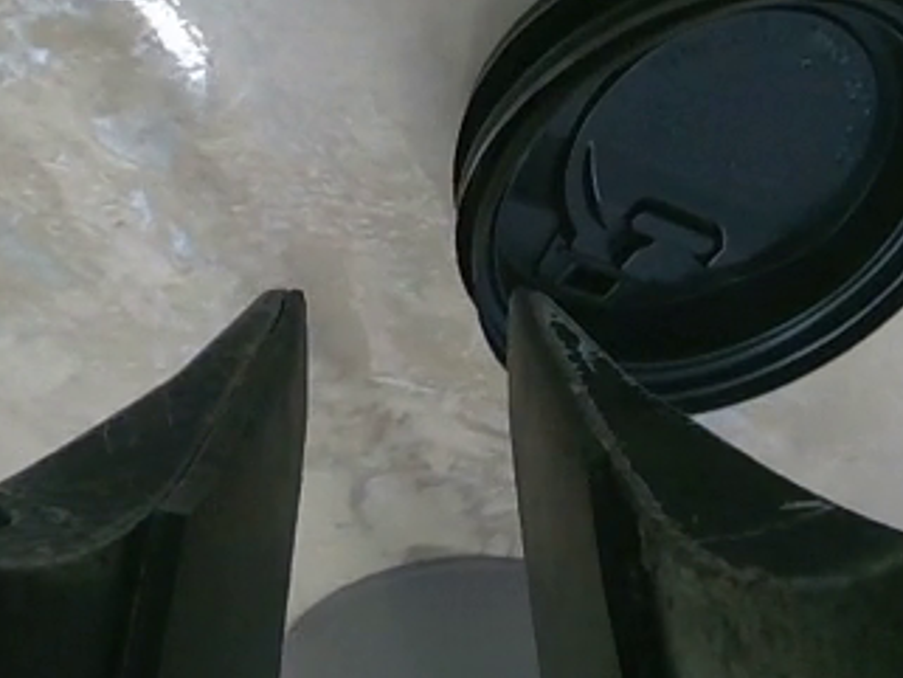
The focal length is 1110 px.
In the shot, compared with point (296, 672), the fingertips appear higher.
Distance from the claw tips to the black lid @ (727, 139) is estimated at 7.5 centimetres.
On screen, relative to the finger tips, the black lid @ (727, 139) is higher.
